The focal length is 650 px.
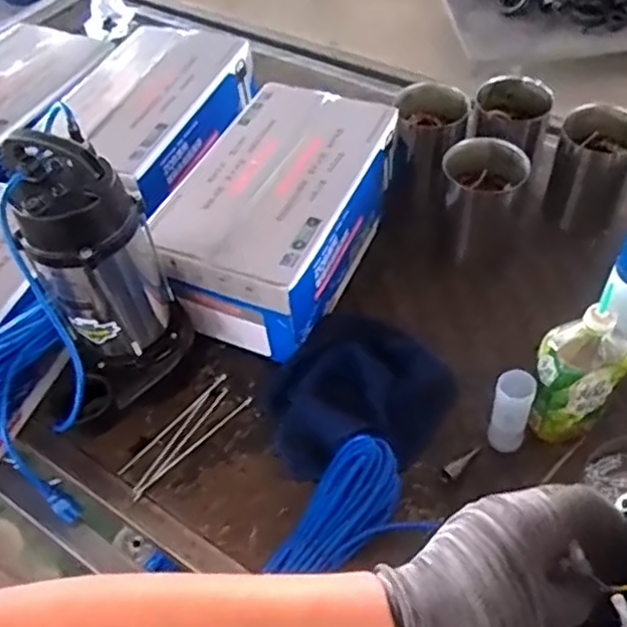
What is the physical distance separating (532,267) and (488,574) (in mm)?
806

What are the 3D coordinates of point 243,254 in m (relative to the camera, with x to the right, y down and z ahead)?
(-0.088, -0.074, 0.830)

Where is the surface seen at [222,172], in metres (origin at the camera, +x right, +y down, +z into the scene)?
(-0.131, -0.203, 0.955)

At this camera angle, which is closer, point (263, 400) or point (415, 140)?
point (263, 400)

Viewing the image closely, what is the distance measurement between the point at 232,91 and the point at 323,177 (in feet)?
1.13

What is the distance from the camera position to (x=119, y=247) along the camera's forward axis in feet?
2.35

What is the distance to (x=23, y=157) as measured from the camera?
0.69 m

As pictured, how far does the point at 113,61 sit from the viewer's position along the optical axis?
1.18 m

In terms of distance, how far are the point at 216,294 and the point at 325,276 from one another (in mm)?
149

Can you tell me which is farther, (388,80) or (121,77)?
(388,80)

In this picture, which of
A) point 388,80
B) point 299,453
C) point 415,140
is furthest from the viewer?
point 388,80

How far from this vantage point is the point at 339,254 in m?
0.92

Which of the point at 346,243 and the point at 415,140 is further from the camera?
the point at 415,140

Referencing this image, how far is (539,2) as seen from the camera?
101.22 inches

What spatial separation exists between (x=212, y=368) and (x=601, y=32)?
7.481ft

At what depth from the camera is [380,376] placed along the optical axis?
84.0 cm

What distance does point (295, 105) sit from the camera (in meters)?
1.04

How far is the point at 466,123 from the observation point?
1051 millimetres

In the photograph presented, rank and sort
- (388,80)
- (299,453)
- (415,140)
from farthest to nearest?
(388,80)
(415,140)
(299,453)

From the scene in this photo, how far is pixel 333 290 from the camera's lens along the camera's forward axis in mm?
944

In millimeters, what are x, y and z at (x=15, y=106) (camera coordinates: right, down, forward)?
(-493, -343, 1107)

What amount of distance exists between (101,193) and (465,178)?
58.2 centimetres

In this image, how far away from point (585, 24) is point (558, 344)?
7.437 feet
